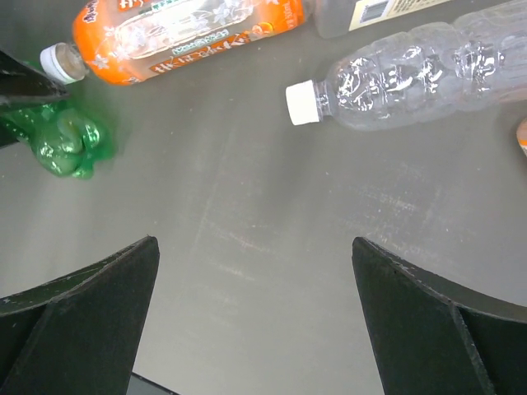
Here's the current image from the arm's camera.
Q1. Cropping away the lower part of the picture bit by bit, which of the green bottle at pixel (64,139) or the orange plastic bottle at pixel (130,41) is the last to remain? Return JSON.
A1. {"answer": "the orange plastic bottle"}

Q2. After a quarter turn clockwise of the image, which of the green bottle at pixel (64,139) or the orange plastic bottle at pixel (130,41) lies closer to the right edge? Return JSON.
A2. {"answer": "the orange plastic bottle"}

Q3. To set a sponge in the same half of the image as the green bottle at pixel (64,139), should the robot put it in the right or left half? Return JSON.
A3. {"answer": "left"}

Q4. From the camera's view, which side of the orange plastic bottle at pixel (130,41), left or right, is nearer to the gripper? Return JSON.
A4. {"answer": "right"}

